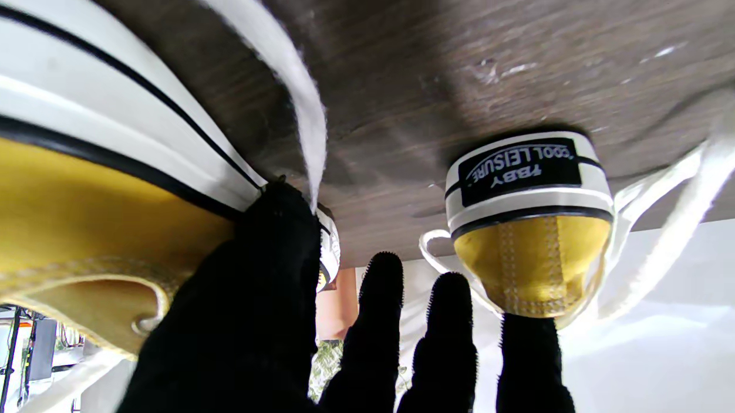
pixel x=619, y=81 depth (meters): 0.09
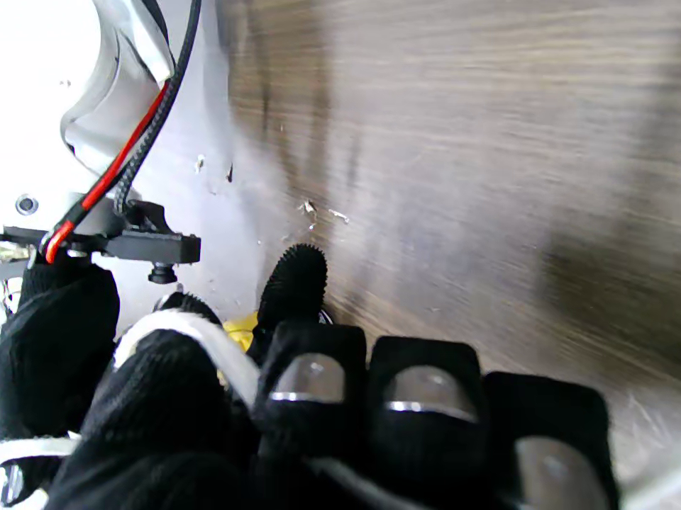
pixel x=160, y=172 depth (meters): 0.39
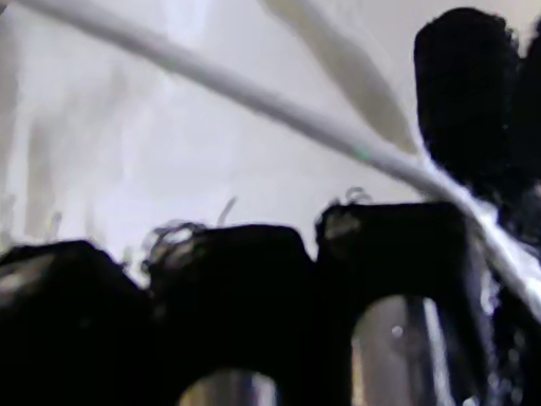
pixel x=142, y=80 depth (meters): 0.45
